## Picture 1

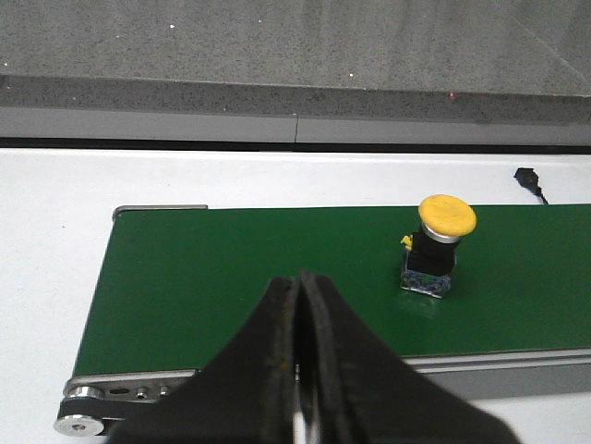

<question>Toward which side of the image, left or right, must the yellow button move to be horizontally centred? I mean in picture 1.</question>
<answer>Left.</answer>
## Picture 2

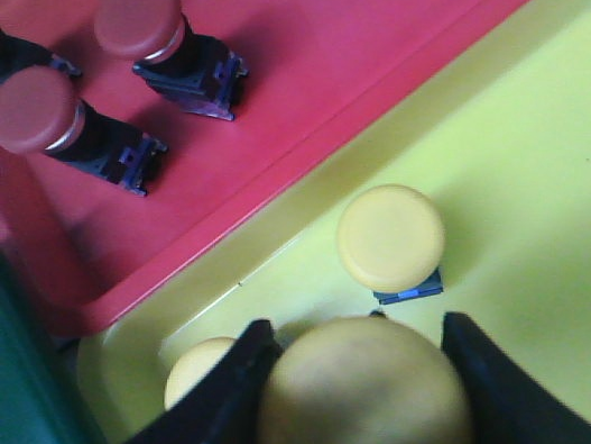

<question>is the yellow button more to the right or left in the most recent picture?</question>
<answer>Right.</answer>
